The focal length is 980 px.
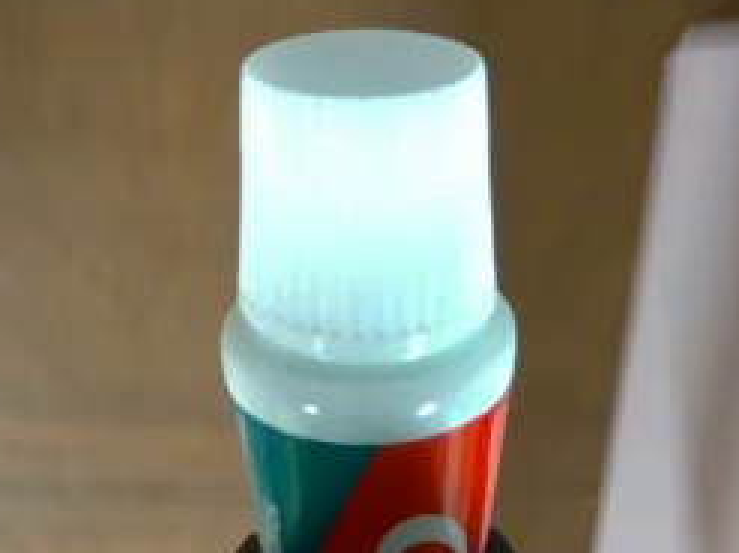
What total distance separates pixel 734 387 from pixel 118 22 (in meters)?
0.16

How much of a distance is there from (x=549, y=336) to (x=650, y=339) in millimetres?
28

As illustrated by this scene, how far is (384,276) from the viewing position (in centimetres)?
6.3

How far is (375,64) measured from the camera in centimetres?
6.6

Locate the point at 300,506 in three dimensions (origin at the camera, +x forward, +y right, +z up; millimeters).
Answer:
(69, -5, -16)

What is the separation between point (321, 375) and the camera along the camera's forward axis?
0.212 feet

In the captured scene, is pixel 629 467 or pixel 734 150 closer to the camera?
pixel 734 150

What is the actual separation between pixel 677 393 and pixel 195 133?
0.420 feet

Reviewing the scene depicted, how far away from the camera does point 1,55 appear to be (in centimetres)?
23.3

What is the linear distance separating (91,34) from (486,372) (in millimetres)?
193

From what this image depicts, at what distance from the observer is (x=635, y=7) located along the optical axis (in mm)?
236

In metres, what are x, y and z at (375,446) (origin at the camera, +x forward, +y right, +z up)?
(0.065, 0.000, -0.011)

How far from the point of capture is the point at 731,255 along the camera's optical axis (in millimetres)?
189

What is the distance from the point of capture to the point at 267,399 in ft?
0.22

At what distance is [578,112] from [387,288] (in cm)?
18.9

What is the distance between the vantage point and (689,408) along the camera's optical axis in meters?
0.20

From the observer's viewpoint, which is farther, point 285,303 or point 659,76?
point 659,76

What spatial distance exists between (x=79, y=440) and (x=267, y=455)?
197 mm

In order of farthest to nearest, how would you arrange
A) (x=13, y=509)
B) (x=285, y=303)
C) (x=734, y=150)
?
(x=13, y=509), (x=734, y=150), (x=285, y=303)

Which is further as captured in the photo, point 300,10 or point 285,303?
point 300,10

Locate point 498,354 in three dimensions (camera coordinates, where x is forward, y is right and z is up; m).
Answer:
(0.067, 0.009, -0.005)

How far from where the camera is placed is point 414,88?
61mm

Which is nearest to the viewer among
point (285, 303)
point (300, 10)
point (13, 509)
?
point (285, 303)
